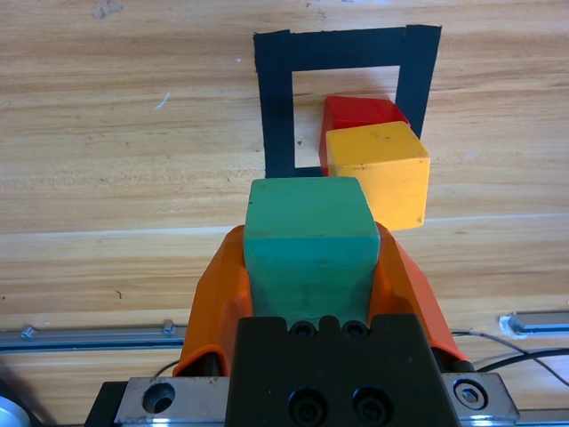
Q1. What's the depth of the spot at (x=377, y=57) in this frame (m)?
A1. 0.198

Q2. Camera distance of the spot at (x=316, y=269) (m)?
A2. 0.108

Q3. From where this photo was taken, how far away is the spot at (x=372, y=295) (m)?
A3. 0.115

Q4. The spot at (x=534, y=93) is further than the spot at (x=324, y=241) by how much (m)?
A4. 0.107

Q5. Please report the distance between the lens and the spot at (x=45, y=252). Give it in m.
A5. 0.279

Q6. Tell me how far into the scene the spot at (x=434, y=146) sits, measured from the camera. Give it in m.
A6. 0.230

